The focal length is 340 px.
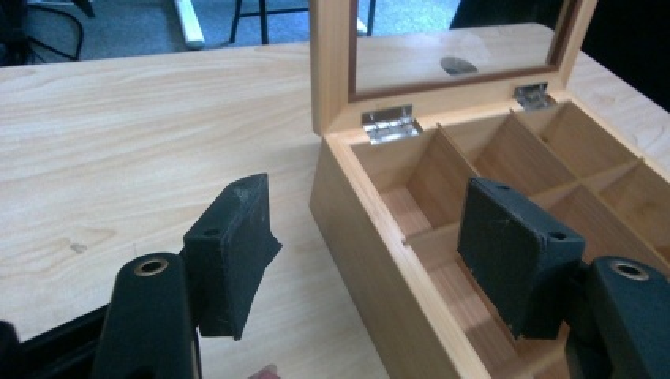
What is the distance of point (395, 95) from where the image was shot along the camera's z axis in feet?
0.703

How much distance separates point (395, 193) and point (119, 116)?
235mm

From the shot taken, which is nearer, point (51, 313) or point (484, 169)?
point (51, 313)

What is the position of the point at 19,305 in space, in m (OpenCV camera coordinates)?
(-0.174, 0.064, 0.188)

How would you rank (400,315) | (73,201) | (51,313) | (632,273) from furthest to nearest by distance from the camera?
(73,201), (51,313), (400,315), (632,273)

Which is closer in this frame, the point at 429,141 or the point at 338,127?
the point at 338,127

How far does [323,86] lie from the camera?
189mm

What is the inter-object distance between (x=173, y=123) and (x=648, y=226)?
0.375m

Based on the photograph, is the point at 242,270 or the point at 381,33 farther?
the point at 381,33

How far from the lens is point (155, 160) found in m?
0.261

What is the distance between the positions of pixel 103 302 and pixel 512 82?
1.007 ft

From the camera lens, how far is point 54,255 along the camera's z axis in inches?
8.14

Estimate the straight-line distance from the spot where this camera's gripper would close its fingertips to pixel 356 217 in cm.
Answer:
7.3

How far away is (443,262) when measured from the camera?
0.225 meters

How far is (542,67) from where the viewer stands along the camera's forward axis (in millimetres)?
272

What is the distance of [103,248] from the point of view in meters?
0.214

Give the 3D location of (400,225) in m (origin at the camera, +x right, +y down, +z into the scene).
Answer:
(0.048, 0.026, 0.254)

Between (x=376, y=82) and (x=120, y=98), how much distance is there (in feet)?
0.747

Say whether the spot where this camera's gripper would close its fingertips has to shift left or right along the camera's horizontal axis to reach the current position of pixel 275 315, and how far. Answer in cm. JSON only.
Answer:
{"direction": "left", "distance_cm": 4.5}

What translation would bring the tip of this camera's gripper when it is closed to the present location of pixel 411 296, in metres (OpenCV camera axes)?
(0.025, 0.040, 0.040)

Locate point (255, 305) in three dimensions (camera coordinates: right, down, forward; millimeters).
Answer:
(-49, 70, 208)

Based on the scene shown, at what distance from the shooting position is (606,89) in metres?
0.456

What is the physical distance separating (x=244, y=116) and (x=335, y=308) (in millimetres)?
187

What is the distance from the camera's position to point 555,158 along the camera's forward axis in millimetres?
229

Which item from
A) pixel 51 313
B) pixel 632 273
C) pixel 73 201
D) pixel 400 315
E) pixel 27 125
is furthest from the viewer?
pixel 27 125

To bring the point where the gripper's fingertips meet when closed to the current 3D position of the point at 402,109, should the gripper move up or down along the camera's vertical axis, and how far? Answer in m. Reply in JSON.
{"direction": "up", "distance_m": 0.059}

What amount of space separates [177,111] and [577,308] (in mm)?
308
